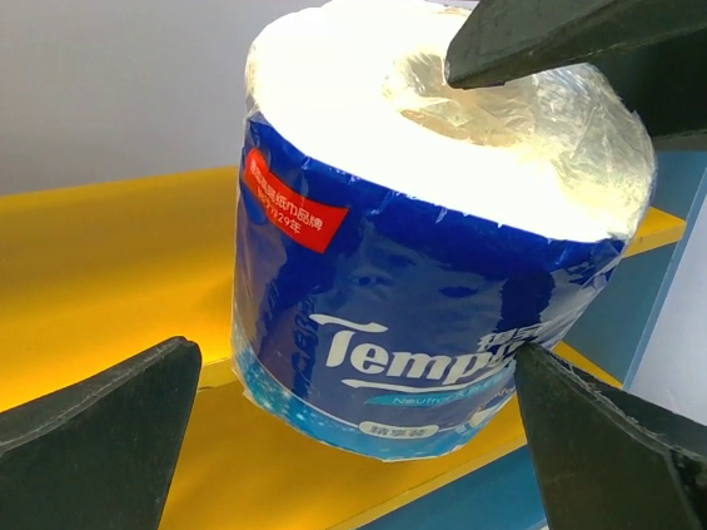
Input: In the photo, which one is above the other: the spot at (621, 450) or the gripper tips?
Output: the gripper tips
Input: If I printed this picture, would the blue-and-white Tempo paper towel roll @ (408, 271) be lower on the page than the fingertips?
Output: no
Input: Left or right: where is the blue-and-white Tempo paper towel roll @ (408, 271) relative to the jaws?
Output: right
